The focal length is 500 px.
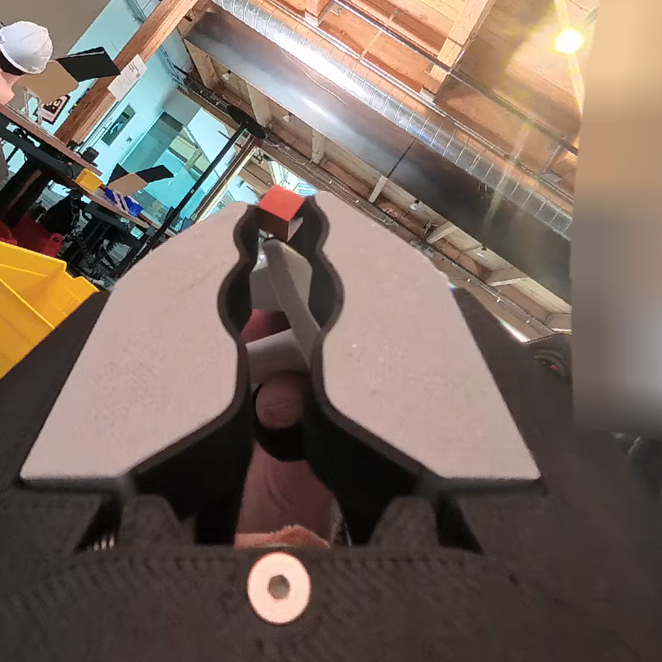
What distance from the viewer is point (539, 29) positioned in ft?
10.75

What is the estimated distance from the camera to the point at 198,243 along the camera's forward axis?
0.10 m

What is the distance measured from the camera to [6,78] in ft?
6.38

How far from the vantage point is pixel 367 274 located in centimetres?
9.7

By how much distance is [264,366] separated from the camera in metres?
0.18

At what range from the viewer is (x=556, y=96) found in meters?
3.80

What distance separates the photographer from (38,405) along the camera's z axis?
71mm

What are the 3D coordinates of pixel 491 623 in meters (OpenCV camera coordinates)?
(0.014, 0.026, 0.054)

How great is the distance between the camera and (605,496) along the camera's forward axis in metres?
0.07

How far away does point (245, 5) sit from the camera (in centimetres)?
374.2

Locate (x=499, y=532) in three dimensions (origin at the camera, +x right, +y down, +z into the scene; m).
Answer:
(0.018, 0.022, 0.065)

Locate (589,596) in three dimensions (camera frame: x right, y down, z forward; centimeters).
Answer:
(2.6, 2.6, 6.1)
